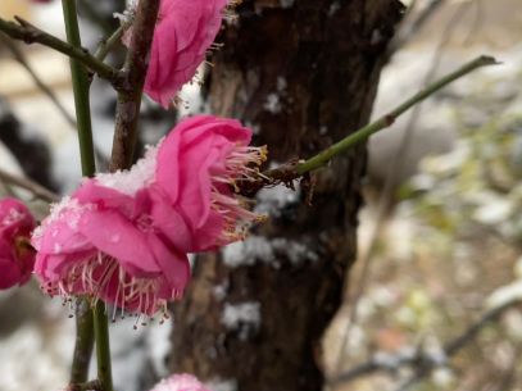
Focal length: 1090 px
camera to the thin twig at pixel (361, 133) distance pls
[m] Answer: 0.183
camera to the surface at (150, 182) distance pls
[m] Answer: 0.166
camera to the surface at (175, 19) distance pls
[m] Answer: 0.174
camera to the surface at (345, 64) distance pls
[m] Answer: 0.235
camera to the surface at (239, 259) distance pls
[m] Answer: 0.254
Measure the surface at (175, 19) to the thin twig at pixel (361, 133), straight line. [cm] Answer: 3.7
